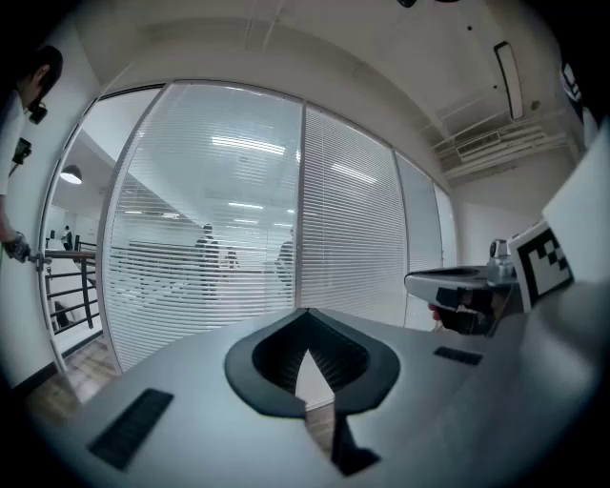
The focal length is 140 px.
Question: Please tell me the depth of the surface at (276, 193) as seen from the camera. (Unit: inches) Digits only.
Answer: 29.3

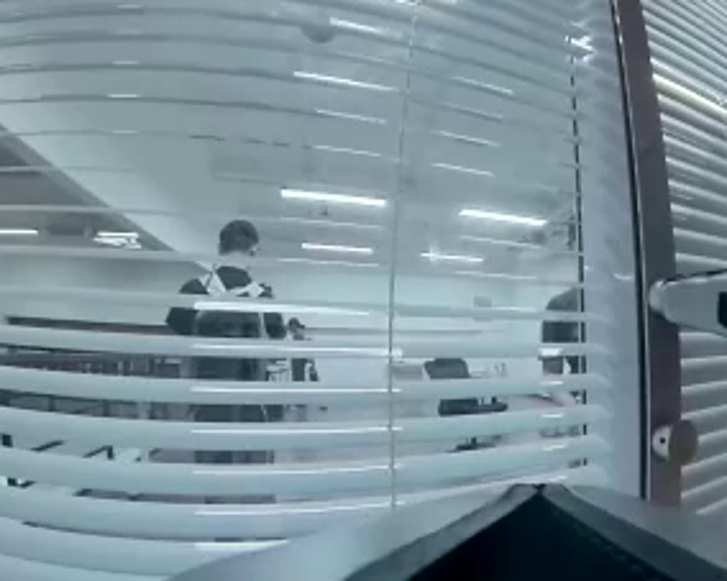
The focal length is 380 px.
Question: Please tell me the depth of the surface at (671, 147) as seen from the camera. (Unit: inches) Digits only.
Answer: 9.5

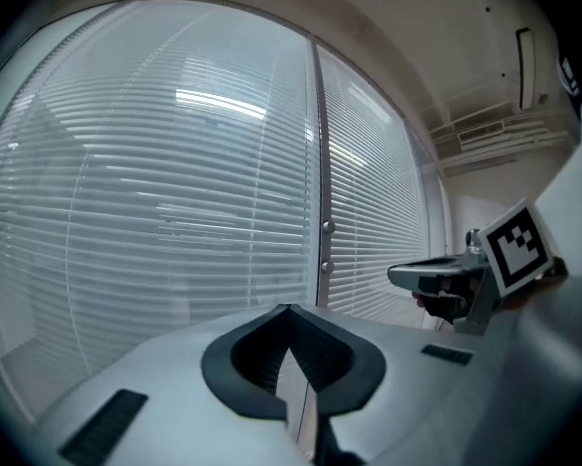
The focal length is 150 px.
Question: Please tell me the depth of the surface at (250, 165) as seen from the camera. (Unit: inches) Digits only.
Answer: 11.9

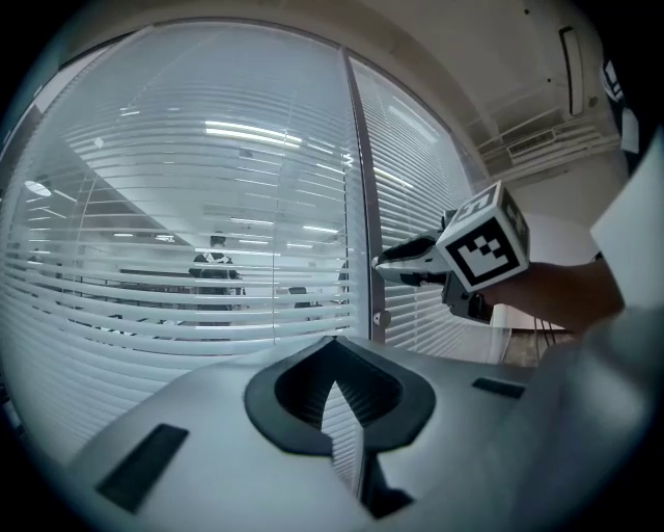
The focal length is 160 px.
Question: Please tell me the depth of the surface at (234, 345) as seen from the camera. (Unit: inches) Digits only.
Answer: 6.8

